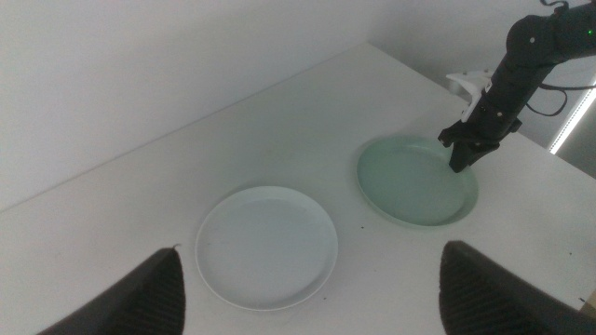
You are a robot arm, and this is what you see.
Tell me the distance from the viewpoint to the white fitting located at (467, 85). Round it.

24 inches.

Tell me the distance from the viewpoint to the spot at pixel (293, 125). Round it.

29 inches.

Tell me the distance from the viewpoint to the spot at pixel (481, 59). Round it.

36 inches.

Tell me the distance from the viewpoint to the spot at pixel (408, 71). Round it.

34 inches.

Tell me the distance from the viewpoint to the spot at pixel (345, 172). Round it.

27 inches.

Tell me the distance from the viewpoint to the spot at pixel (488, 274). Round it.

4 inches.

